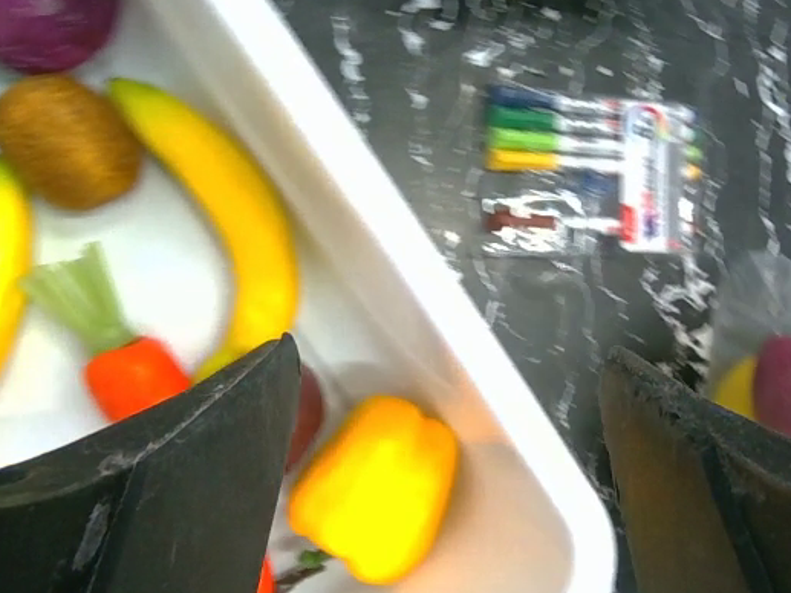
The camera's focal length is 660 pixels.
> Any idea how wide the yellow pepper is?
Approximately 0.069 m
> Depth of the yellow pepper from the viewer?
Approximately 0.308 m
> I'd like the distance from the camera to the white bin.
Approximately 0.229 m
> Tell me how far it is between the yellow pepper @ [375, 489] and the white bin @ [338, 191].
Approximately 0.151 m
